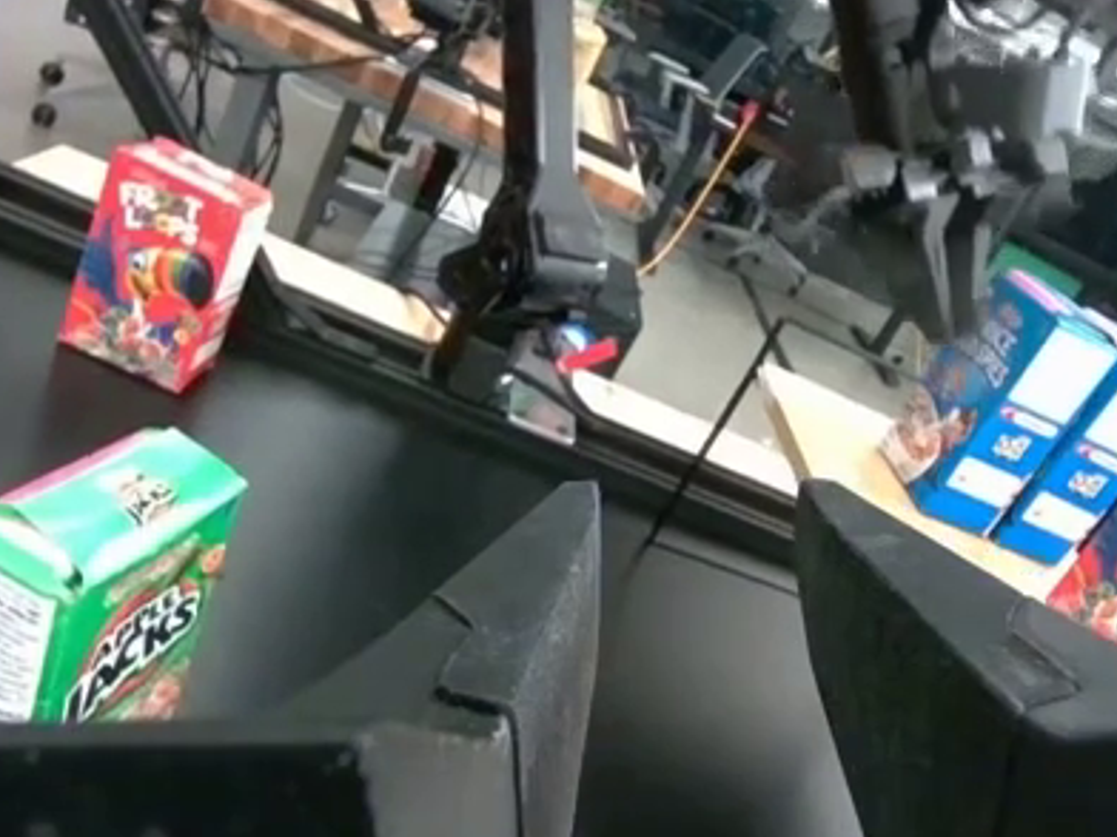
(1) Taking the green cereal box located at (81, 565) as the reference, is the red box located at (183, 212) closer or farther from the camera's point of view?
Solution: Farther.
(2) Which direction, right or left, would a robot push the blue cereal box located at (1012, 380) to get it to the red box located at (183, 212)?
Solution: Left.
(3) Versus the green cereal box located at (81, 565), is the blue cereal box located at (1012, 380) further right or further left in the image?
Solution: Right.
(4) Image-space vertical direction needed to move the blue cereal box located at (1012, 380) onto the green cereal box located at (81, 565): up or down?
Solution: Down.
(5) Would getting the blue cereal box located at (1012, 380) to the green cereal box located at (81, 565) involve moving it closer to the camera or farther from the camera?
Solution: Closer.
(6) Does the blue cereal box located at (1012, 380) have a width smaller than 50 millimetres?
Solution: No.
